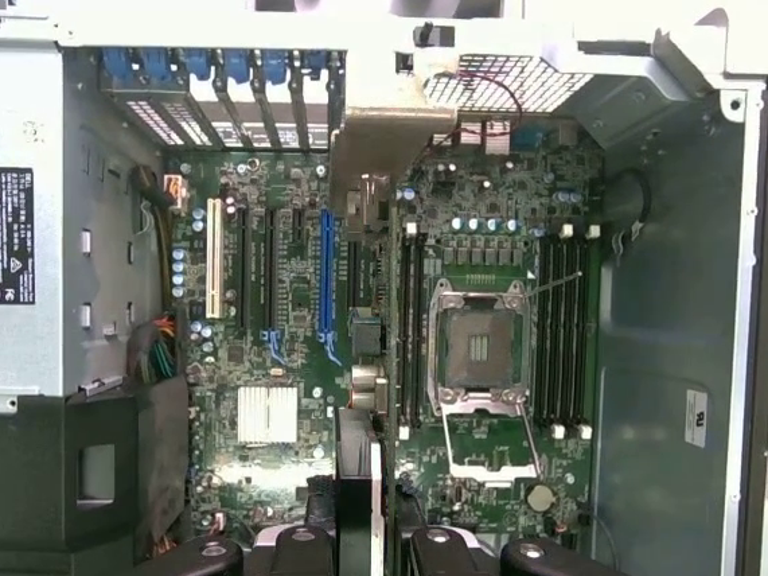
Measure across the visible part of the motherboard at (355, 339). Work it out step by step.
True size ≈ 30.7 cm
Endpoints: (186, 339), (595, 339)
Size in the image = 595 - 186 = 409 px
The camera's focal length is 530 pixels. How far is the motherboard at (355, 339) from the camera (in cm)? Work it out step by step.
Depth = focal length · true size / size in the image = 530 · 30.7 / 409 = 39.8 cm
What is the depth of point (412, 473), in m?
0.40
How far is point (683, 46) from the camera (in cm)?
24.9
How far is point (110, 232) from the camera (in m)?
0.31
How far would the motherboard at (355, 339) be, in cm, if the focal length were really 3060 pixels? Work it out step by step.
Depth = focal length · true size / size in the image = 3060 · 30.7 / 409 = 229.7 cm
